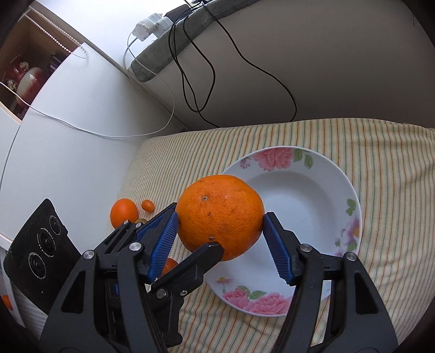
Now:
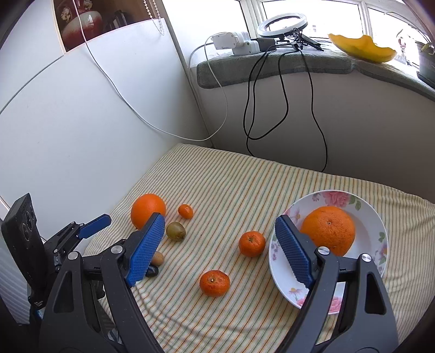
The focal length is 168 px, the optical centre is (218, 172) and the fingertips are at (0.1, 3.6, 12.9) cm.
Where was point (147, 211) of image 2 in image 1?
[120, 214]
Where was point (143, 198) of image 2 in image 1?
[116, 205]
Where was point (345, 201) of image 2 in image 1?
[288, 159]
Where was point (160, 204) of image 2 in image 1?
[130, 206]
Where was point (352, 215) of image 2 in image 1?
[303, 177]
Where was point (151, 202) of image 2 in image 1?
[122, 206]
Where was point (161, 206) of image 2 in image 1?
[132, 207]
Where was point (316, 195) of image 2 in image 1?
[244, 161]
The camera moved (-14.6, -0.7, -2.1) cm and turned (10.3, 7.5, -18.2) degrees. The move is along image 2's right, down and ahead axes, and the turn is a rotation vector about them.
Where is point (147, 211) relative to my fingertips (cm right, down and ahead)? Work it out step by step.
Match in image 1: (120, 214)
Lens distortion: too large to triangulate
Depth ≈ 26.9 cm
Right of the camera ≈ -12.4 cm
Down from the camera ≈ 6.8 cm
From the fingertips = (right, down, depth) - fingertips = (-12.4, 6.8, 26.9) - (0.1, 3.6, 12.9) = (-12.5, 3.2, 14.0) cm
Would closing now pinch that exact spot? no
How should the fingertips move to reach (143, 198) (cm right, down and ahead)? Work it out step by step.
Match in image 1: (116, 205)
Lens distortion: too large to triangulate
Depth ≈ 28.7 cm
Right of the camera ≈ -14.1 cm
Down from the camera ≈ 5.0 cm
From the fingertips = (right, down, depth) - fingertips = (-14.1, 5.0, 28.7) - (0.1, 3.6, 12.9) = (-14.2, 1.4, 15.8) cm
Would closing now pinch that exact spot? no
